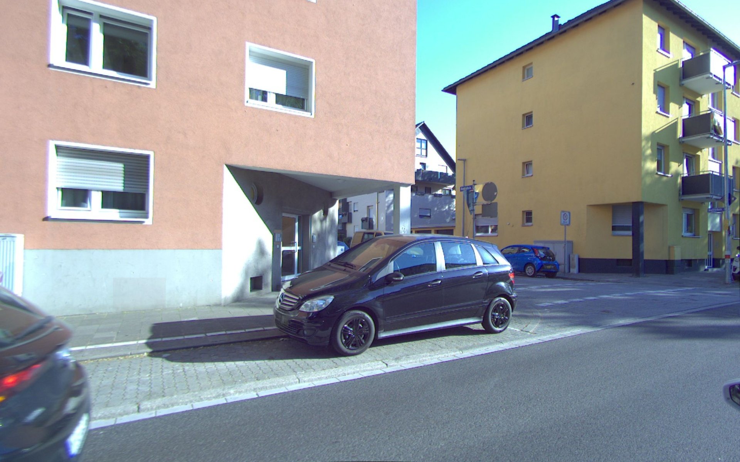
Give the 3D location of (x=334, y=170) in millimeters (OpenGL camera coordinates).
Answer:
(-967, 1539, -9574)

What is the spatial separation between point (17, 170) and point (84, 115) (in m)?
1.42

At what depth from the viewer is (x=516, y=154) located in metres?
23.0

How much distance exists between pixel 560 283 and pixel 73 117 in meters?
14.1

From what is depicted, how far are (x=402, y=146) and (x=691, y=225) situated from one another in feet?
63.4

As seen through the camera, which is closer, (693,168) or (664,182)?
(664,182)

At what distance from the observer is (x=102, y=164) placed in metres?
7.37

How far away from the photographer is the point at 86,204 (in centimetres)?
729

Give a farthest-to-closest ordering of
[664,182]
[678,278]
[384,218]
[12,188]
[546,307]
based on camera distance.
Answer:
1. [384,218]
2. [664,182]
3. [678,278]
4. [546,307]
5. [12,188]

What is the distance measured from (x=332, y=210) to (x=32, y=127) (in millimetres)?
9304

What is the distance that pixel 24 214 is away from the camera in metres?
6.65

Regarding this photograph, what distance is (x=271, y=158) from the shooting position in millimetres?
8776

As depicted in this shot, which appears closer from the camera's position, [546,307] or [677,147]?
[546,307]

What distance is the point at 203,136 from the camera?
26.4ft

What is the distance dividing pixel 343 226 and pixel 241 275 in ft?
133

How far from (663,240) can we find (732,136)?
1132cm

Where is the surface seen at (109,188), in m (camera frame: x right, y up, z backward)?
(-5.32, 0.88, -7.66)

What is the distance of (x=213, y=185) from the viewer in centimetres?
817

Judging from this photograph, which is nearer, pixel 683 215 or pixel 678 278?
pixel 678 278

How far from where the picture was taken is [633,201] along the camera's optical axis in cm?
1760

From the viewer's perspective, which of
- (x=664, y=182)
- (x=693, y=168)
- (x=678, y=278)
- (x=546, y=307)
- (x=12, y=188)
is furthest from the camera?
(x=693, y=168)

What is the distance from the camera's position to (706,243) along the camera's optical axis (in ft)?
73.5

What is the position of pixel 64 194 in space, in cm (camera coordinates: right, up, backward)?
(-592, 73, -729)
